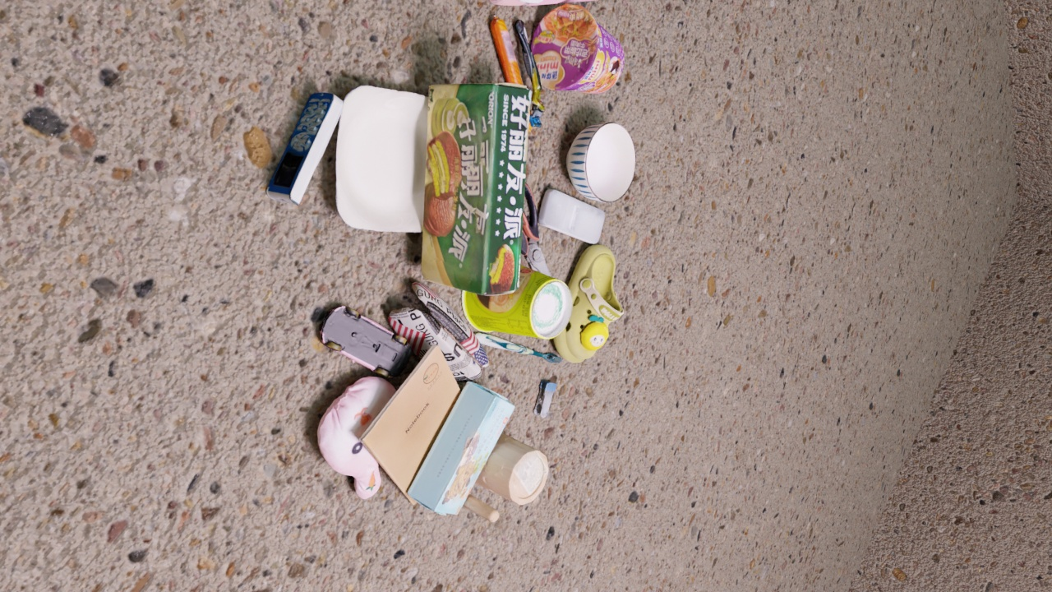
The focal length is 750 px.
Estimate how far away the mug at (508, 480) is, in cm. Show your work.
Edges: (529, 446), (489, 521)
Real size ≈ 12.0 cm
Size in pixels = √((529 - 489)² + (521 - 446)²) = 85 px
Depth = focal length × real size / size in pixels = 750 × 12.0 / 85 = 105.9 cm
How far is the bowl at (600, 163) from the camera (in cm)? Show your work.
Edges: (601, 123), (601, 202)
Real size ≈ 11.7 cm
Size in pixels = 202 - 123 = 79 px
Depth = focal length × real size / size in pixels = 750 × 11.7 / 79 = 111.1 cm
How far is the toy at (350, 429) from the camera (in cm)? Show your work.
Edges: (377, 376), (359, 497)
Real size ≈ 15.1 cm
Size in pixels = √((377 - 359)² + (497 - 376)²) = 122 px
Depth = focal length × real size / size in pixels = 750 × 15.1 / 122 = 92.8 cm
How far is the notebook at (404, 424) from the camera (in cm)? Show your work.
Edges: (438, 346), (386, 474)
Real size ≈ 17.8 cm
Size in pixels = √((438 - 386)² + (474 - 346)²) = 138 px
Depth = focal length × real size / size in pixels = 750 × 17.8 / 138 = 96.7 cm
